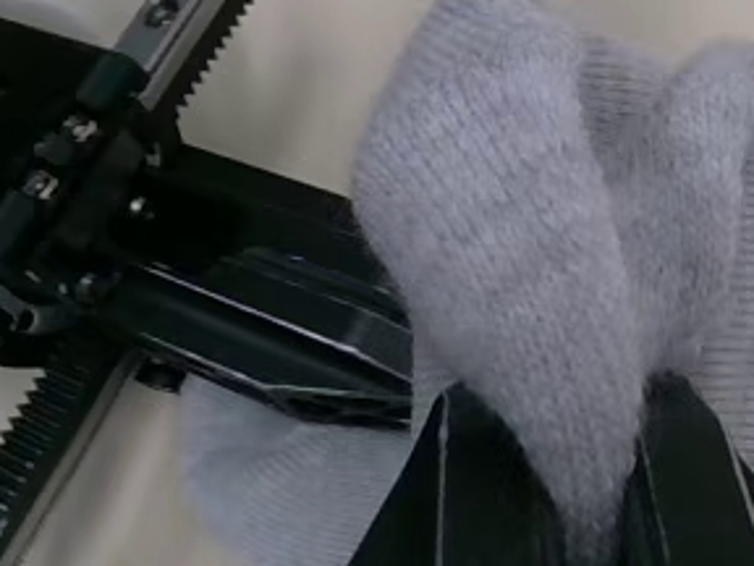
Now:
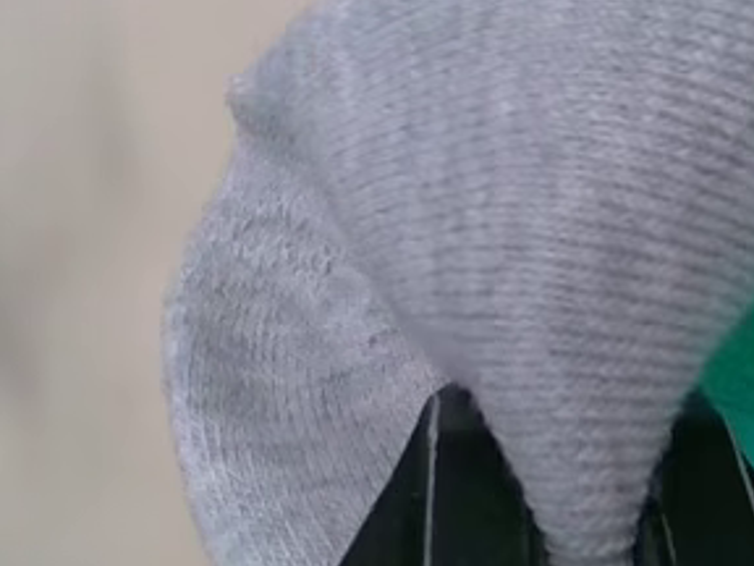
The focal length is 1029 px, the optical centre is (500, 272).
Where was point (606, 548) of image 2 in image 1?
moved
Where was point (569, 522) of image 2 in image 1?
moved
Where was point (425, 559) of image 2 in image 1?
on the gripper
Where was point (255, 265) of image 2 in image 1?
moved
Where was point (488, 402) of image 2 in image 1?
moved
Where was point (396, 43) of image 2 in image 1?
moved
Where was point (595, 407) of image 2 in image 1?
moved
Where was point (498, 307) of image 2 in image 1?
moved
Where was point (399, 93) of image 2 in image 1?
moved
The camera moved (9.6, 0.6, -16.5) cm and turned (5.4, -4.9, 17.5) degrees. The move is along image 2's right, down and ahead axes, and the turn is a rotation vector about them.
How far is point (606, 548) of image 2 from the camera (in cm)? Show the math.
In image 1: it moved, so can't triangulate
Estimated depth ≈ 6.6 cm
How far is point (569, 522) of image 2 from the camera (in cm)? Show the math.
In image 1: it moved, so can't triangulate
Estimated depth ≈ 6.6 cm
